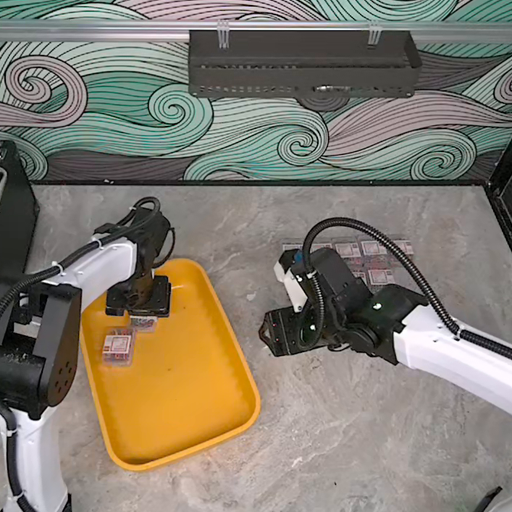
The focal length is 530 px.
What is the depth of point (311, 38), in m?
0.959
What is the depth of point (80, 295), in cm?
55.1
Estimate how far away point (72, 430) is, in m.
0.871
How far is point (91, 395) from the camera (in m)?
0.835
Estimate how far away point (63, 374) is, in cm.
54.9
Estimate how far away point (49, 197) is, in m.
1.211
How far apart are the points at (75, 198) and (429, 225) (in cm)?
79.8
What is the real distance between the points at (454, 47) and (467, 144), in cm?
27.0
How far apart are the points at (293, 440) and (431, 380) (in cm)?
27.1
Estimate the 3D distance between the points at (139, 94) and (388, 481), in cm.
84.6
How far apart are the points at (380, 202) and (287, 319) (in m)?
0.568
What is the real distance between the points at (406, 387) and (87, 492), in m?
0.555
